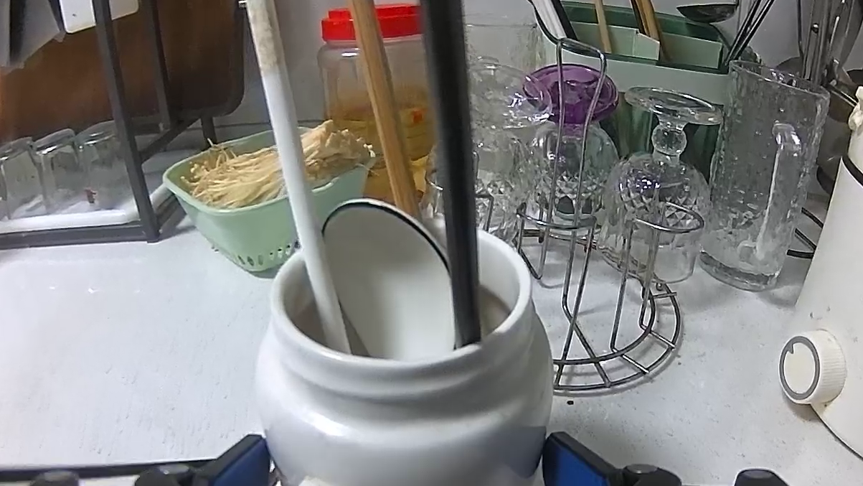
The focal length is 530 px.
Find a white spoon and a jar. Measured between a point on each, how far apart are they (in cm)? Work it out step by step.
White spoon: at (381, 273), depth ≈ 12.8 cm
Jar: at (402, 403), depth ≈ 10.3 cm
Offset across the image ≈ 2.8 cm
Depth offset = 12.8 - 10.3 = 2.5 cm
Straight-line distance = √(offset across the image² + depth offset²) = √(2.8² + 2.5²) = 3.8 cm
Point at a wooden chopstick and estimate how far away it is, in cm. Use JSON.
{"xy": [370, 51], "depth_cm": 12.9}
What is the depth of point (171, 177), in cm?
36.7
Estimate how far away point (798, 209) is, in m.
0.26
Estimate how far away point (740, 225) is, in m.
0.31
